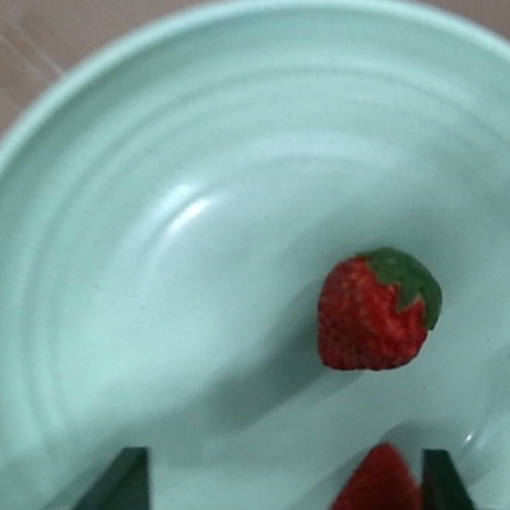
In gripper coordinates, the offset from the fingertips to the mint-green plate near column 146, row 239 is 39 millimetres to the left, 70 millimetres up and 6 millimetres back.
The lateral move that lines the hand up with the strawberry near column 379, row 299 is 26 millimetres to the right.
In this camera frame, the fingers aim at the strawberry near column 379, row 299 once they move up.
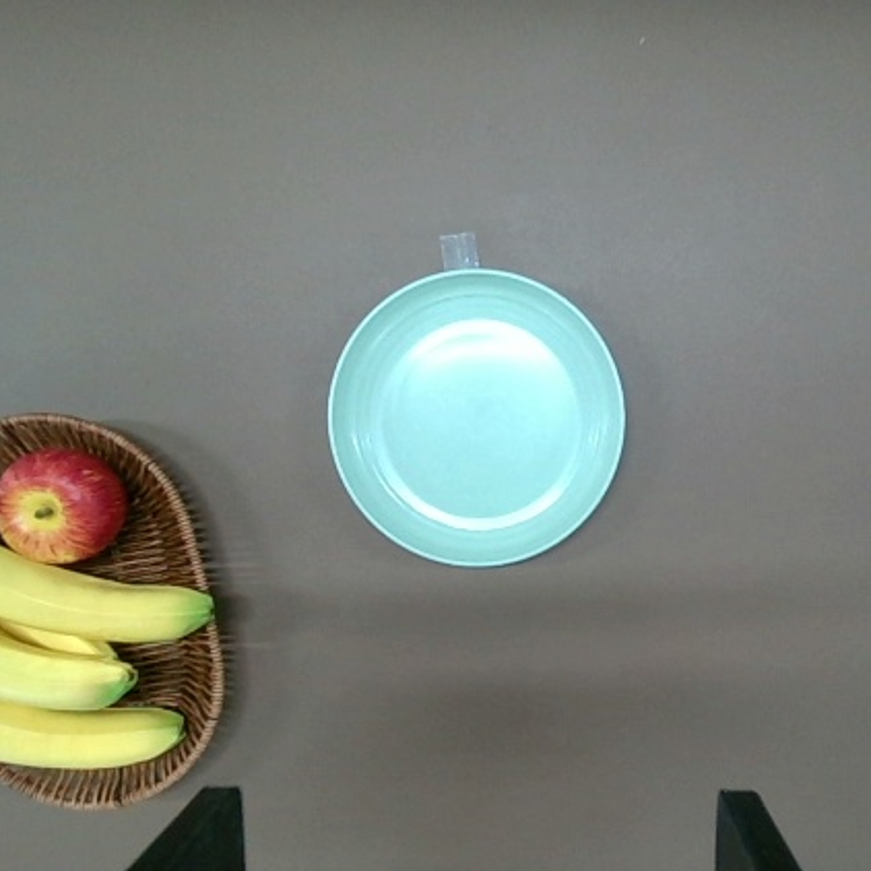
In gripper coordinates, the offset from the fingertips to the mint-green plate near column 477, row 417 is 28 millimetres to the left, 87 millimetres up and 396 millimetres forward.
